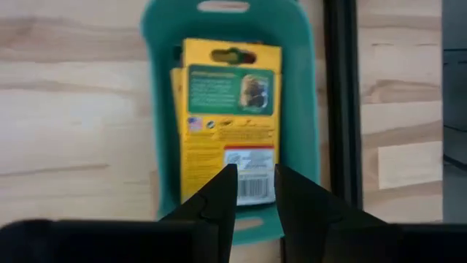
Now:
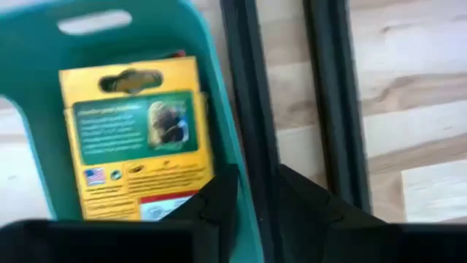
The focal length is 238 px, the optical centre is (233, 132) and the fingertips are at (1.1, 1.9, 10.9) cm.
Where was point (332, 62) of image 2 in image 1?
[344, 62]
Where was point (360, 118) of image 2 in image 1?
[359, 104]
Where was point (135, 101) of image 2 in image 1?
[234, 72]
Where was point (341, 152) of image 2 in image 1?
[345, 127]
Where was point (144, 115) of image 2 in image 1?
[238, 83]
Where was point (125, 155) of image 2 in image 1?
[220, 110]
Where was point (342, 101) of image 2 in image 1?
[349, 92]
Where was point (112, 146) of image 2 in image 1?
[211, 102]
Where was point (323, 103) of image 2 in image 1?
[334, 92]
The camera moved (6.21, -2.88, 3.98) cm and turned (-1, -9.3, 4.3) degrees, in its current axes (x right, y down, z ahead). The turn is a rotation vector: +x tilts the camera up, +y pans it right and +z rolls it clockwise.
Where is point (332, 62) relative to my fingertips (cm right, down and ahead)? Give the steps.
In image 1: (344, 62)
Lens distortion: small
Corrected for the turn = (344, 62) rotated by (1, 9.3, -4.3) degrees = (390, 40)
Parallax in x = 390 - 332 = 58 px
Pixels from centre = 390 - 233 = 157 px
Depth = (focal length * move right - pixels from centre * move ahead) / parallax = (238 * 6.21 - 157 * 3.98) / 58 = (1477.98 - 624.86) / 58 = 853.12 / 58 = 14.7 cm
Right of the camera = (x - centre x) * depth / focal length = (332 - 233) * 14.7 / 238 = 6.1 cm
Down from the camera = (y - centre y) * depth / focal length = (62 - 132) * 14.7 / 238 = -4.3 cm
From the fingertips = (right, down, depth) - fingertips = (6.1, -4.3, 14.7) - (1.1, 1.9, 10.9) = (5.0, -6.2, 3.8) cm
Between the fingers? no
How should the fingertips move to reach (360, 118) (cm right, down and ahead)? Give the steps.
In image 1: (359, 104)
Lens distortion: small
Corrected for the turn = (359, 104) rotated by (1, 9.3, -4.3) degrees = (411, 85)
Parallax in x = 411 - 360 = 51 px
Pixels from centre = 411 - 233 = 178 px
Depth = (focal length * move right - pixels from centre * move ahead) / parallax = (238 * 6.21 - 178 * 3.98) / 51 = (1477.98 - 708.44) / 51 = 769.54 / 51 = 15.1 cm
Right of the camera = (x - centre x) * depth / focal length = (360 - 233) * 15.1 / 238 = 8.1 cm
Down from the camera = (y - centre y) * depth / focal length = (118 - 132) * 15.1 / 238 = -0.9 cm
From the fingertips = (right, down, depth) - fingertips = (8.1, -0.9, 15.1) - (1.1, 1.9, 10.9) = (7.0, -2.8, 4.2) cm
Between the fingers? no
